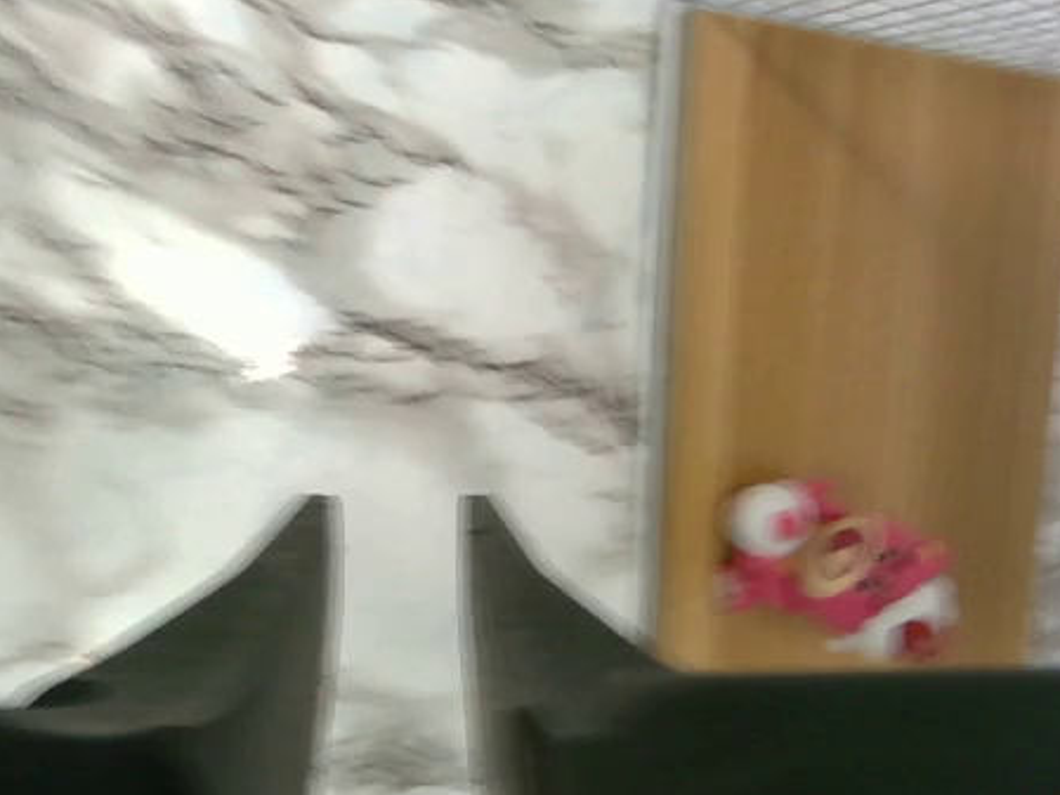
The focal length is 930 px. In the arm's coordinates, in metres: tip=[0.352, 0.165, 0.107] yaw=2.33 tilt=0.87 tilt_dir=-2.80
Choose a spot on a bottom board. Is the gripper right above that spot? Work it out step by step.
Bottom board: at (855, 248)
Where the gripper would land: (247, 440)
Error right in the picture ≈ 0.198 m
Error up in the picture ≈ 0.050 m
Picture right, in the arm's axes = (cos(yaw), sin(yaw)) = (cos(2.33), sin(2.33)) = (-0.688, 0.725)
Picture up, in the arm's axes = (-sin(yaw), cos(yaw)) = (-0.725, -0.688)
Move = error right * picture right + error up * picture up = 0.198 * (-0.688, 0.725) + 0.050 * (-0.725, -0.688) = (-0.172, 0.109) m
New position = tip + move = (0.352, 0.165) + (-0.172, 0.109) = (0.180, 0.274) m
Distance to move = sqrt((-0.172)^2 + 0.109^2) = 0.204 m
Lined up (within 0.02 m)? 0.204 >= 0.02, so no
